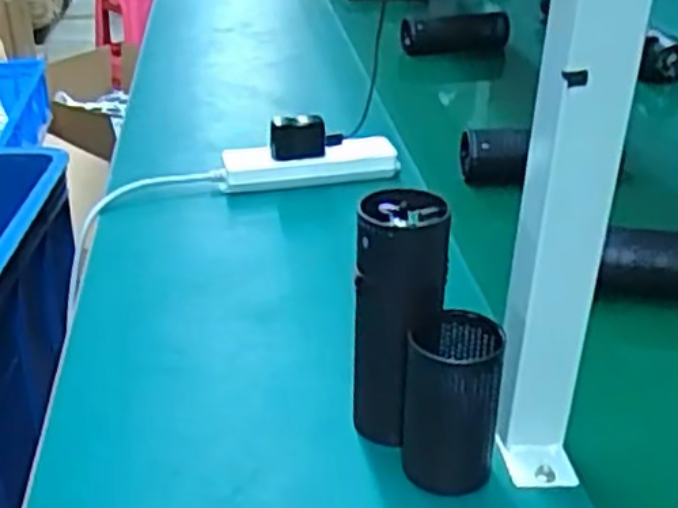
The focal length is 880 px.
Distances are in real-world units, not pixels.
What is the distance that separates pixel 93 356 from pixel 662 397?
434 millimetres

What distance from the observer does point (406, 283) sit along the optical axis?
1.740ft

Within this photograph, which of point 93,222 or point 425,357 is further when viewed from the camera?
point 93,222

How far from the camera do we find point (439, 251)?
20.27 inches

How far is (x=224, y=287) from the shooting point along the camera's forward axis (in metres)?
0.769

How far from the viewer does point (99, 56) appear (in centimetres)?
250.2

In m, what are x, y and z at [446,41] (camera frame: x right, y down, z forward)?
(0.166, -0.335, 1.437)

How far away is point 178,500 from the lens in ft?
1.743

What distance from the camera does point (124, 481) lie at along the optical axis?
542 mm

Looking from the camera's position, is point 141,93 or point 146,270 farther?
point 141,93

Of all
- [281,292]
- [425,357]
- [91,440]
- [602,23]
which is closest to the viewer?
[602,23]

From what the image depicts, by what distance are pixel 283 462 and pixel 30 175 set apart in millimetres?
542

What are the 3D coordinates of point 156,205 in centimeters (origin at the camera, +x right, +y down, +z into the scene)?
(-19.0, -5.1, 90.7)

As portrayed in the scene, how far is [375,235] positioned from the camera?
1.711 feet

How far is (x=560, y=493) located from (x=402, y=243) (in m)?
0.183

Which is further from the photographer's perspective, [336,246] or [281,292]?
[336,246]

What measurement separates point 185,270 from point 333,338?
0.599 feet

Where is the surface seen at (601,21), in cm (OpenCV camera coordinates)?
(12.5, -11.2, 44.8)

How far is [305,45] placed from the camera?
4.648 feet

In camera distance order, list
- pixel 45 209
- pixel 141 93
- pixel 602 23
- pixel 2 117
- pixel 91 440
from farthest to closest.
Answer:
pixel 2 117
pixel 141 93
pixel 45 209
pixel 91 440
pixel 602 23

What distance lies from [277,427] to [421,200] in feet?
0.605

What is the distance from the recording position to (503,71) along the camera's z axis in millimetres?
1494

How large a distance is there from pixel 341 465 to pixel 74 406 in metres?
0.194
